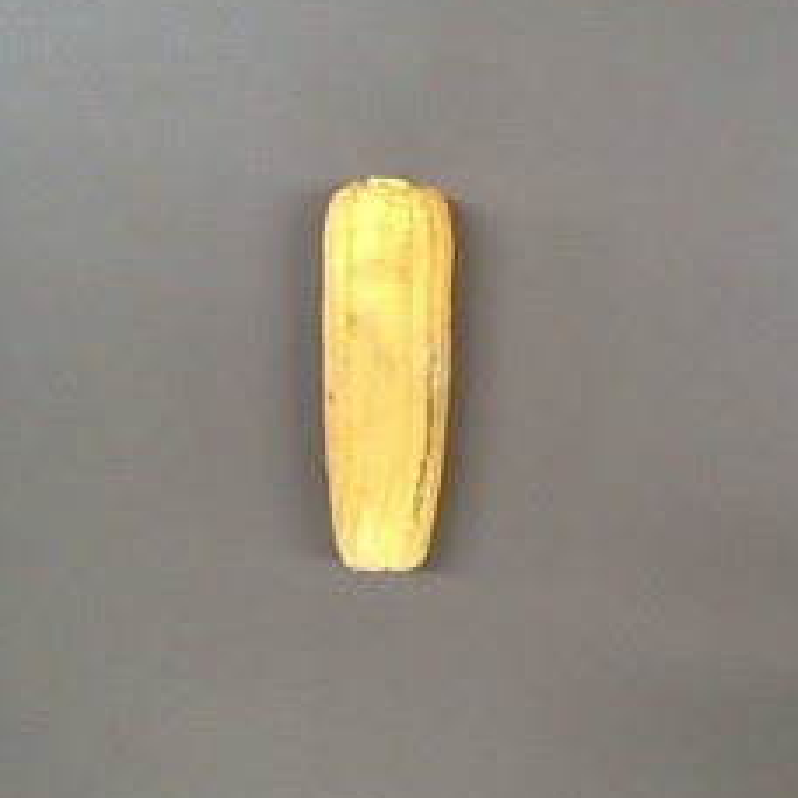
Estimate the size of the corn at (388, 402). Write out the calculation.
Actual size ≈ 15.1 cm
Opposite edges: (388, 180), (388, 568)
Size in the image = 568 − 180 = 388 px
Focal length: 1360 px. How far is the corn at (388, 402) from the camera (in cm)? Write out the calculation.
Distance = focal length × actual size / size in the image = 1360 × 15.1 / 388 = 52.9 cm
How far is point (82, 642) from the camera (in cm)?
58.0
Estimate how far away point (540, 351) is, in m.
0.56
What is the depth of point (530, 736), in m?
0.59
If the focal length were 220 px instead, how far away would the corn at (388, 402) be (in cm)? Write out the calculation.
Distance = focal length × actual size / size in the image = 220 × 15.1 / 388 = 8.6 cm
